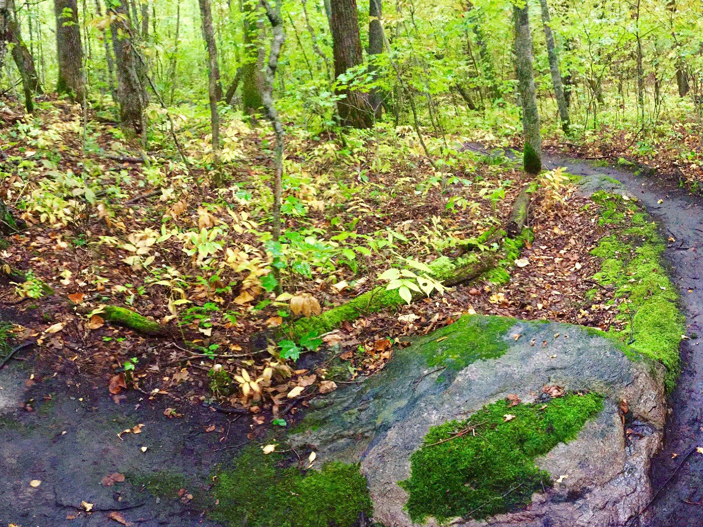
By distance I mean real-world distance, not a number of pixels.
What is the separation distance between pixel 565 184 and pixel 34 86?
43.5ft

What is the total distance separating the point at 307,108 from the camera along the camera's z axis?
12.5m

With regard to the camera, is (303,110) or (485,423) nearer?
(485,423)

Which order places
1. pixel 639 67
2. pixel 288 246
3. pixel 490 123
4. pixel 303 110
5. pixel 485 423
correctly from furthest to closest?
pixel 490 123 → pixel 639 67 → pixel 303 110 → pixel 288 246 → pixel 485 423

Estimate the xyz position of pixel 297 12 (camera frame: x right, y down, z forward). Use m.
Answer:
(-1.55, -7.15, 14.98)

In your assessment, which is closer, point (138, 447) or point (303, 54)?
point (138, 447)

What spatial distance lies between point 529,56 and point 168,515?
35.0 ft

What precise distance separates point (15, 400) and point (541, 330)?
5180mm

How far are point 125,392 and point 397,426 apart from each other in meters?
2.73

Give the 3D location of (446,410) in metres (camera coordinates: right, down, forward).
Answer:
(0.82, 1.28, 4.70)

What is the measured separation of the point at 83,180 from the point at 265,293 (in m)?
3.58

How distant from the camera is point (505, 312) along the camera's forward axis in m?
6.73

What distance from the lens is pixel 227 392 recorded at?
5341mm

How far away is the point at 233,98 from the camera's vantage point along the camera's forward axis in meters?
17.6

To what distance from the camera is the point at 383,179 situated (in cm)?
1082

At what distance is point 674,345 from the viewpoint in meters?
5.72

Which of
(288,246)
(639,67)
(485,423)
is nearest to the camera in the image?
(485,423)

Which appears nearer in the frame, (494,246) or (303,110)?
(494,246)

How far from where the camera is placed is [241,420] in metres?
5.11

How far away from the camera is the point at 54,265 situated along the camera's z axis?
6.22 meters

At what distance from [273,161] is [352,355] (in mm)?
6372

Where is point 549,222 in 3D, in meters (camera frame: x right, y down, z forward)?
(3.49, -0.73, 9.73)

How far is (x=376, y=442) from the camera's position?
15.1ft
